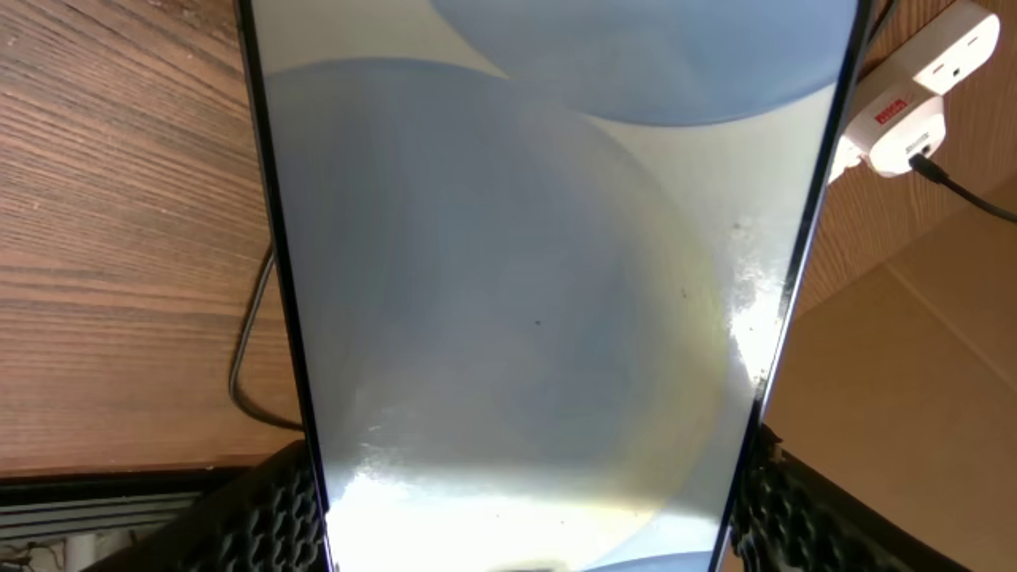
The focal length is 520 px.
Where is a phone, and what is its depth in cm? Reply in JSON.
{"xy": [545, 159], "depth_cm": 6.5}
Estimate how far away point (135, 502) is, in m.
0.388
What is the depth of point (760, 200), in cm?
6.8
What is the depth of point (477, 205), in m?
0.067
